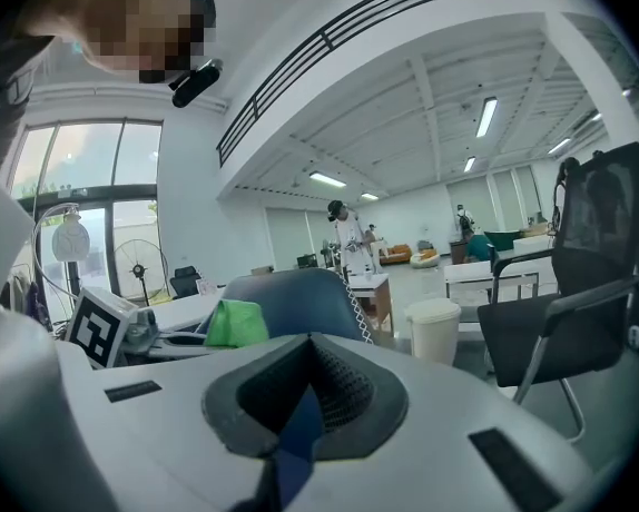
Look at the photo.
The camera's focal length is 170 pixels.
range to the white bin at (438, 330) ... 0.80 m
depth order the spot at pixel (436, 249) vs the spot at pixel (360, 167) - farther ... the spot at pixel (436, 249)
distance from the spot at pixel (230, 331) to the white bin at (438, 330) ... 1.03 m
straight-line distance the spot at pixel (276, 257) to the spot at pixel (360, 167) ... 3.11 m
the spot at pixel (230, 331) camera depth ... 0.18 m
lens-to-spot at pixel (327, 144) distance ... 2.64 m
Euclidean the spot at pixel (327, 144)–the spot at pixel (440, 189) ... 4.36 m
